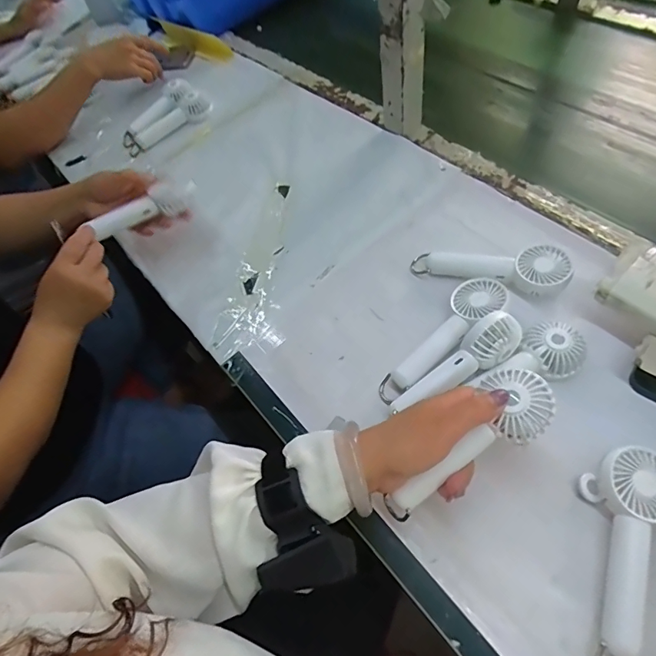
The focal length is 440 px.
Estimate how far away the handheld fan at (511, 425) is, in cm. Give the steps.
Endpoints: (385, 498), (553, 392)
True span ≈ 15.4 cm
Span in the image = sqrt((553 - 385)^2 + (498 - 392)^2) = 199 px
Depth = focal length * true span / span in the image = 440 * 15.4 / 199 = 34.1 cm
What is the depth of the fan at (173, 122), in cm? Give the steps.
Endpoints: (132, 156), (206, 97)
True span ≈ 15.8 cm
Span in the image = sqrt((206 - 132)^2 + (156 - 97)^2) = 95 px
Depth = focal length * true span / span in the image = 440 * 15.8 / 95 = 73.2 cm
